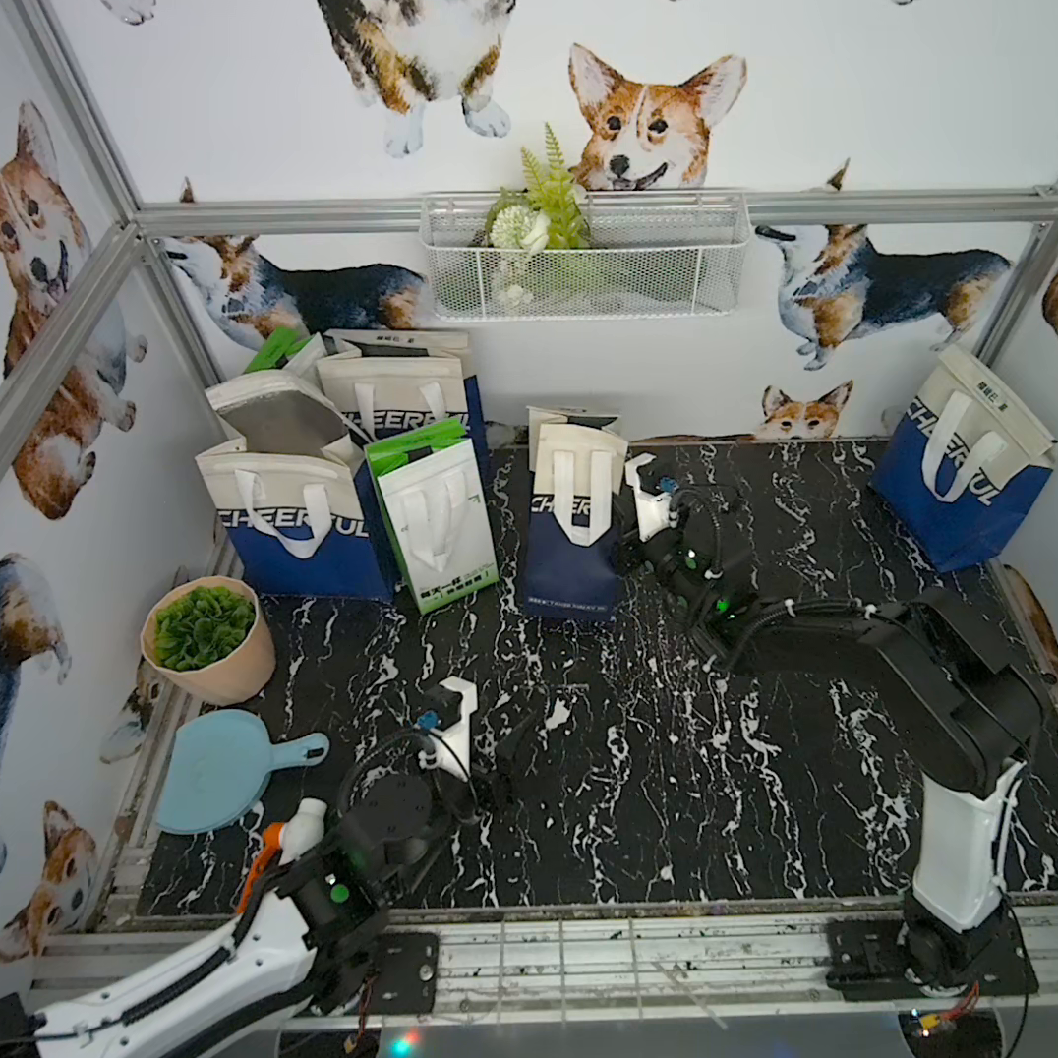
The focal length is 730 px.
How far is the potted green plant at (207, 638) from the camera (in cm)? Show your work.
True span ~ 15.8 cm
Endpoints: (207, 574), (207, 702)
Span in the image = 702 - 574 = 128 px
Distance = focal length * true span / span in the image = 730 * 15.8 / 128 = 90.1 cm
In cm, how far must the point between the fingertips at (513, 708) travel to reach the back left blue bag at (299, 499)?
35.9
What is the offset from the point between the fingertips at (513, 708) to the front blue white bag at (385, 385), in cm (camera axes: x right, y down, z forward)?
-18.7, -38.2, 19.7
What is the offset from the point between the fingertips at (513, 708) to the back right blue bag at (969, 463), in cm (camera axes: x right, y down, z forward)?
59.3, -27.7, 18.5
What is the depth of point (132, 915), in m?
0.80
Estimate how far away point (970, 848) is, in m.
0.58
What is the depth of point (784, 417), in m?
1.26
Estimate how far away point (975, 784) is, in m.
0.52
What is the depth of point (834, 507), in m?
1.16
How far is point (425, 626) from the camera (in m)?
1.02
